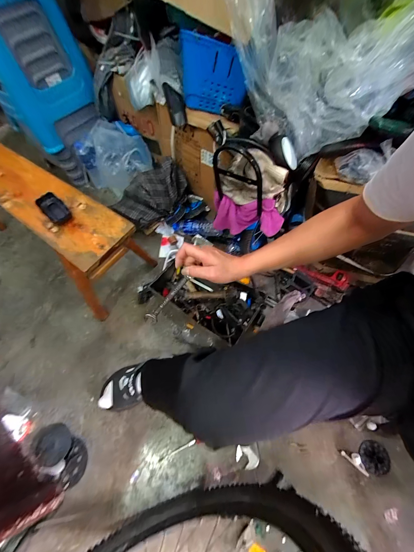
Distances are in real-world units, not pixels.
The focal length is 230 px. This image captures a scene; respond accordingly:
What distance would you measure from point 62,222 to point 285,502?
76.8cm

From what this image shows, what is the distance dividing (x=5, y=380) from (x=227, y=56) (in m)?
1.264

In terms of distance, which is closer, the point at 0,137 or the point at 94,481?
the point at 94,481

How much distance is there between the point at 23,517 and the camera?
1.623 feet

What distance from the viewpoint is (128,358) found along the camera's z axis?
780 mm

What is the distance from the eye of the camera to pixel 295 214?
0.948m

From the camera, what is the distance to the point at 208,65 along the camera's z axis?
624 millimetres

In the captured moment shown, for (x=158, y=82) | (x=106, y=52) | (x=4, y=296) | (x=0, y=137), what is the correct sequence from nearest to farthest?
1. (x=158, y=82)
2. (x=106, y=52)
3. (x=4, y=296)
4. (x=0, y=137)

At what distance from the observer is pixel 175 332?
815 millimetres

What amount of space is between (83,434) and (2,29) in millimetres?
1404

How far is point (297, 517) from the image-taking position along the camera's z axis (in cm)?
39.6

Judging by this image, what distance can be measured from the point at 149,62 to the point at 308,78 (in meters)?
0.535

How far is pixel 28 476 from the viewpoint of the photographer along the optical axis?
0.601 metres

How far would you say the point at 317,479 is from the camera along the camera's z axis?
0.599 m

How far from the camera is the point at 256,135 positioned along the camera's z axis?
0.634 m

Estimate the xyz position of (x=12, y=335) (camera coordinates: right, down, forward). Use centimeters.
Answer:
(-72.6, 22.4, 84.0)

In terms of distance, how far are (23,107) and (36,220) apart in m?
0.709

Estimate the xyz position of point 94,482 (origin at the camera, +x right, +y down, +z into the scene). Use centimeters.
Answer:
(-31.3, 57.5, 62.8)

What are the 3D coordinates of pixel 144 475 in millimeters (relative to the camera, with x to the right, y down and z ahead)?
(-176, 556, 628)

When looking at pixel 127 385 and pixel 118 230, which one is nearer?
pixel 118 230

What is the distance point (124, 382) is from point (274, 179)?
728 mm

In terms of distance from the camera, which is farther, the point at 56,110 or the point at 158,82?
the point at 56,110

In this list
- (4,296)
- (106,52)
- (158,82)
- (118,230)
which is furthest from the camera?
(4,296)
